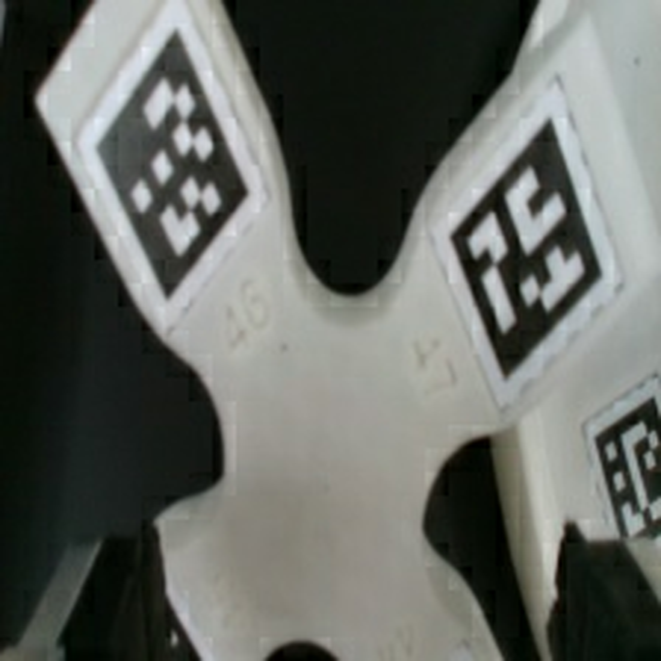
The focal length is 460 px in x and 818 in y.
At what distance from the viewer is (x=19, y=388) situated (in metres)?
0.13

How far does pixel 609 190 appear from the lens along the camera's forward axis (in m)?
0.08

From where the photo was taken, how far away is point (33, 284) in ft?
0.45

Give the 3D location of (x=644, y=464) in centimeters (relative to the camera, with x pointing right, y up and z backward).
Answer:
(8.6, -2.2, -13.0)

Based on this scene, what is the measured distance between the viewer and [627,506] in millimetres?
128

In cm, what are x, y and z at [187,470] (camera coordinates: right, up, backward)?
(-4.1, -2.3, -13.0)

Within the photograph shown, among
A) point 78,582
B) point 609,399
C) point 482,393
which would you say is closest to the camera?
point 78,582

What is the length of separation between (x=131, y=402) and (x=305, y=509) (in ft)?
0.20

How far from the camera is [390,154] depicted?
5.74 inches

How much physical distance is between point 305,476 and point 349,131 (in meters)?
0.07

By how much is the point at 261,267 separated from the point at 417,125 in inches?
2.95

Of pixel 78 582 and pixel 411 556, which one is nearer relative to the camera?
pixel 78 582

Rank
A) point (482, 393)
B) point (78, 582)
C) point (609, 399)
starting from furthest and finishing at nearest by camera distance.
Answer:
1. point (609, 399)
2. point (482, 393)
3. point (78, 582)

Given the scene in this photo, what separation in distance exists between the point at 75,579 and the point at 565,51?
0.308ft

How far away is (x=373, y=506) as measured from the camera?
9.8cm

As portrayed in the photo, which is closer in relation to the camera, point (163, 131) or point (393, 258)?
point (163, 131)

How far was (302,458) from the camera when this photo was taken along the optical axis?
98 mm

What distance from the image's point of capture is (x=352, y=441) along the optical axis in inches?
3.78

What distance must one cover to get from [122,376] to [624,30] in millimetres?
165

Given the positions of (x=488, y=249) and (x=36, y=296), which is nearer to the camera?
(x=488, y=249)

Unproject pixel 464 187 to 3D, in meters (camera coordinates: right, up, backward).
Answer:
(0.023, 0.014, -0.084)

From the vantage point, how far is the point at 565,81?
0.08 meters

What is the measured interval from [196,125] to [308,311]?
29 millimetres
